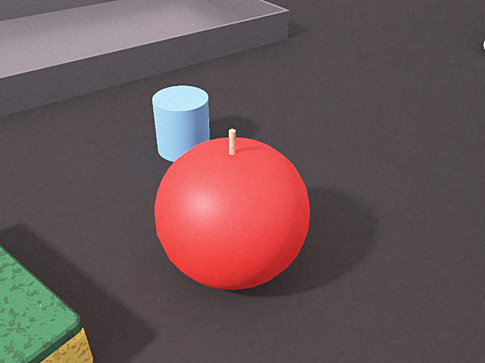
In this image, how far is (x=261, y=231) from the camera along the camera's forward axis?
0.174m

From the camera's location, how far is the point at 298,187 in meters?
0.188

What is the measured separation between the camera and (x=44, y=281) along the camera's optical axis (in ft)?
0.694

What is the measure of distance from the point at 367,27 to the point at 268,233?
37.7cm

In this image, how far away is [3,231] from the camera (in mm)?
238

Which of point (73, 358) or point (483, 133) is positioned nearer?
point (73, 358)

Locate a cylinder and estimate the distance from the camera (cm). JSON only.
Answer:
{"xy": [180, 120], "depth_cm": 27.0}

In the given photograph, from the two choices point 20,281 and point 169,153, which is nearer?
point 20,281

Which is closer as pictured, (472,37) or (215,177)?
(215,177)

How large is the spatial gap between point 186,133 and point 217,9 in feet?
0.958

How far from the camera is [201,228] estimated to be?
0.174 m

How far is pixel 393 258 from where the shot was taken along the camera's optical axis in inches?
8.87

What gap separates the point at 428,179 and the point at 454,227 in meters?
0.041

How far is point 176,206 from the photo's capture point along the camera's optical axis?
0.588ft

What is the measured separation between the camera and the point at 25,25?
0.472 meters

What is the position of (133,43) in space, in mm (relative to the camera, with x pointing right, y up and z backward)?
(-100, 127, -436)

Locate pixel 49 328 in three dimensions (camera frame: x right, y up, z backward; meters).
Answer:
(-0.065, -0.050, -0.160)

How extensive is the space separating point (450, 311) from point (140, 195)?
16.3 centimetres
